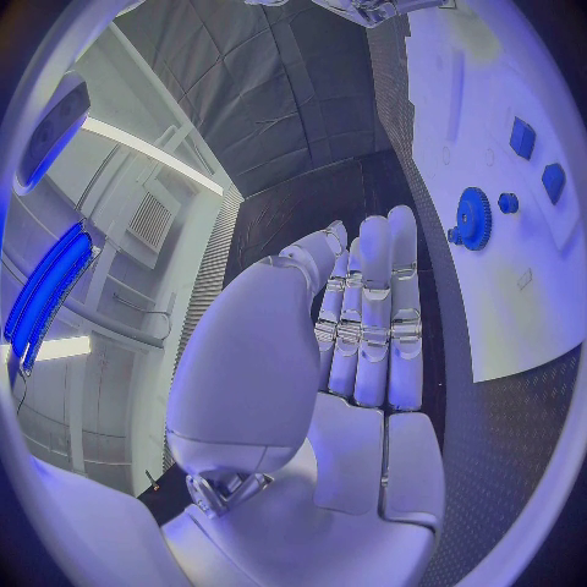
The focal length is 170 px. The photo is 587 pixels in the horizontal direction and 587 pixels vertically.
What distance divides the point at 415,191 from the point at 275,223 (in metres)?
0.928

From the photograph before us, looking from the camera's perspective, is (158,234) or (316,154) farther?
(158,234)

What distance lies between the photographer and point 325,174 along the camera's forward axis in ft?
3.409

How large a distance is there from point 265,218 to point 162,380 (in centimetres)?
144.1

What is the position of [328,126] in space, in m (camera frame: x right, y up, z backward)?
(0.210, 0.881, -0.860)

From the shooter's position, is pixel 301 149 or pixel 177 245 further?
pixel 177 245

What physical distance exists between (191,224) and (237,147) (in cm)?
117.0

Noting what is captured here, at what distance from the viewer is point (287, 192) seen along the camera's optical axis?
1.154m

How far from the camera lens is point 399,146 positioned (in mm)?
321

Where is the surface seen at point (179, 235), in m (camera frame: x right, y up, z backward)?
(-1.543, 0.627, -1.811)

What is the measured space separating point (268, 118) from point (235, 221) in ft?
2.438

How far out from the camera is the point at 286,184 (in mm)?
1201

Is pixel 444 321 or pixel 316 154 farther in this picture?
pixel 316 154

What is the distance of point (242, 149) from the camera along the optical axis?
1055mm

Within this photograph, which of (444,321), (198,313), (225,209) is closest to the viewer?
(444,321)

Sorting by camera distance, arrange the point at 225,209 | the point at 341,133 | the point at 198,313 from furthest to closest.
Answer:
the point at 225,209
the point at 198,313
the point at 341,133

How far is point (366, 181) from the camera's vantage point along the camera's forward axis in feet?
2.839

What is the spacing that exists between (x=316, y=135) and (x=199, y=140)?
232.1cm

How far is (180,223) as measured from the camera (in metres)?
1.915

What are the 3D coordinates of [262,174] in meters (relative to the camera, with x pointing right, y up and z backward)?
(-0.281, 0.800, -1.219)

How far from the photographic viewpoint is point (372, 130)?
80.7 centimetres

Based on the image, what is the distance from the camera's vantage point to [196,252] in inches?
58.91

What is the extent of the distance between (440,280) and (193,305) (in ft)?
4.929
